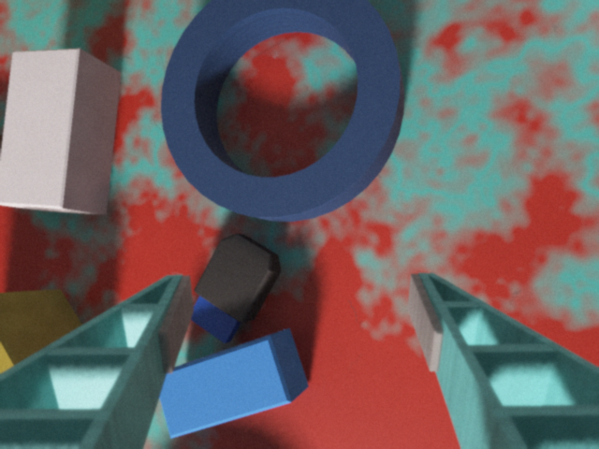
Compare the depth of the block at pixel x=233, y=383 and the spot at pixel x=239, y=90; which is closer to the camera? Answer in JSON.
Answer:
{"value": "block at pixel x=233, y=383"}
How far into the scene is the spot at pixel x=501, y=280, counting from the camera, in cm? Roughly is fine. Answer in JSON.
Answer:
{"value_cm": 21}
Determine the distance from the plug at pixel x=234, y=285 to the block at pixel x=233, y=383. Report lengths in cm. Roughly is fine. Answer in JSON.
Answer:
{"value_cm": 4}
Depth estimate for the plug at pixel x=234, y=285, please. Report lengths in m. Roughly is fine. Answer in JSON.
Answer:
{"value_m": 0.23}
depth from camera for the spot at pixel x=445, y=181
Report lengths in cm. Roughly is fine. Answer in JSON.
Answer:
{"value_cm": 22}
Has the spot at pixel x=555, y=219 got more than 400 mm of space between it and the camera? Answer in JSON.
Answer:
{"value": false}
